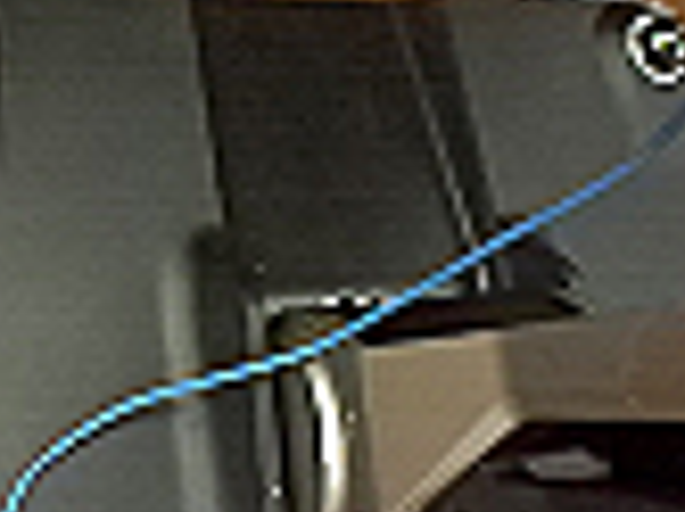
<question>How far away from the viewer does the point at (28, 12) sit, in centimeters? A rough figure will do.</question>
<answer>The depth is 41 centimeters.</answer>
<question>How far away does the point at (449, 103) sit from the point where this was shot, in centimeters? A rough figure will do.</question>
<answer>55 centimeters from the camera.</answer>
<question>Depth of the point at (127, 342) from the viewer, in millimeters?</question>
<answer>378 millimeters or so.</answer>
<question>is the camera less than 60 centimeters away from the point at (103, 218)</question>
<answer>Yes</answer>
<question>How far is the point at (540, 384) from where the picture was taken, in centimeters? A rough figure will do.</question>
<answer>The camera is 28 centimeters from the point at (540, 384).</answer>
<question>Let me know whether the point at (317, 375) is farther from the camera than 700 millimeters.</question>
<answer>No</answer>
